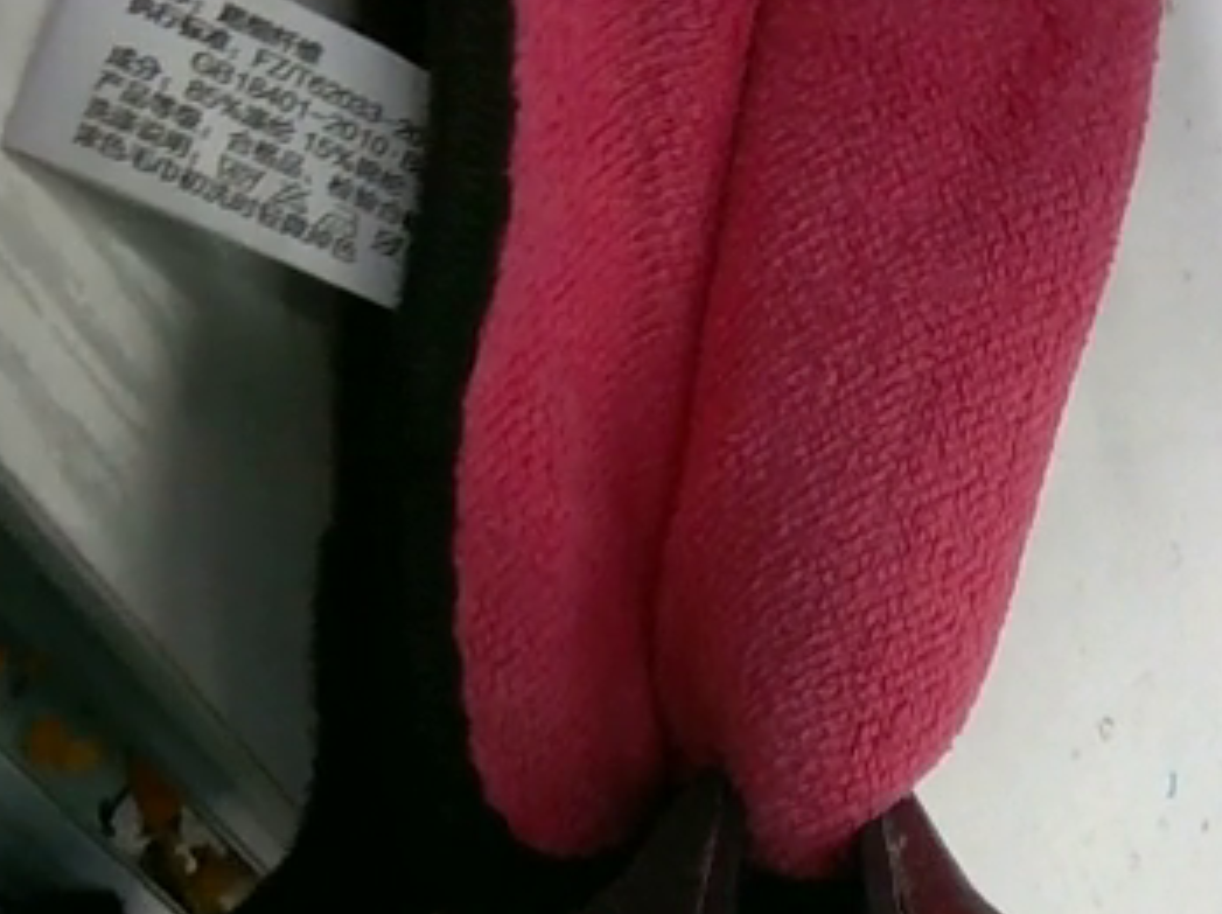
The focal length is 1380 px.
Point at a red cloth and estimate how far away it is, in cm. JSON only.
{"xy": [838, 26], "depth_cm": 13.0}
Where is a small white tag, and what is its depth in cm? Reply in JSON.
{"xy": [183, 89], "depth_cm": 11.9}
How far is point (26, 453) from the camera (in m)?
0.116
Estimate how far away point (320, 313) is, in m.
0.133
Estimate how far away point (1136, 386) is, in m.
0.239
